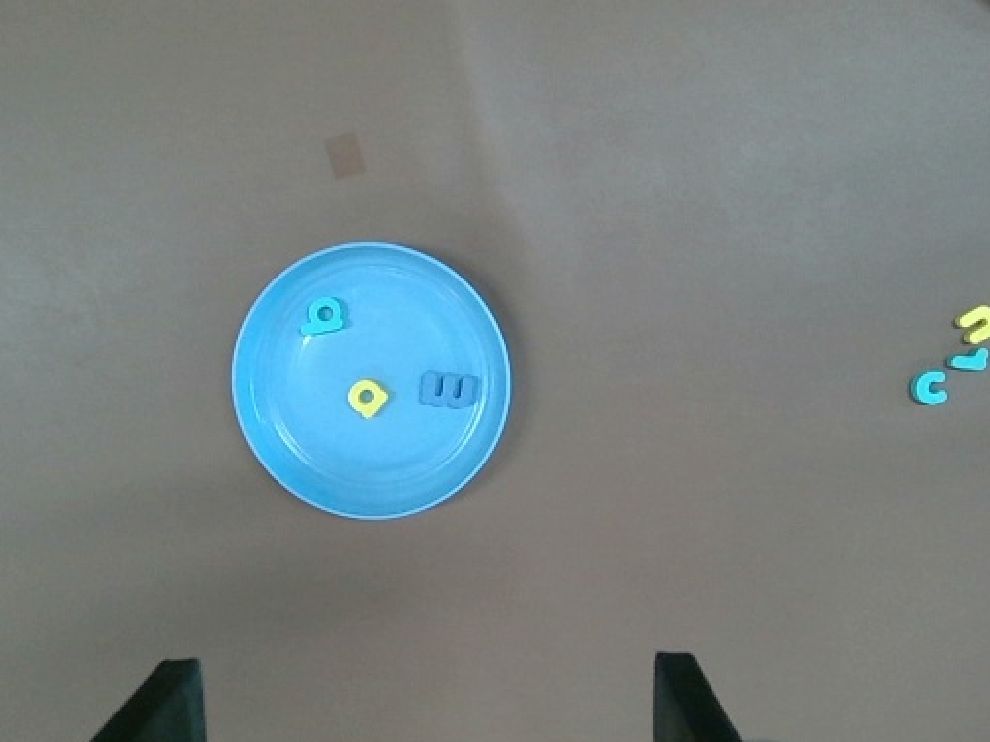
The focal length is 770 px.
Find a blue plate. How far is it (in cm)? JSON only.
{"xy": [380, 313], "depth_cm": 55.4}
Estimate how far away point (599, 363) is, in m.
0.560
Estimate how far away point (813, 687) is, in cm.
58.8
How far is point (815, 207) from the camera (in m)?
0.544
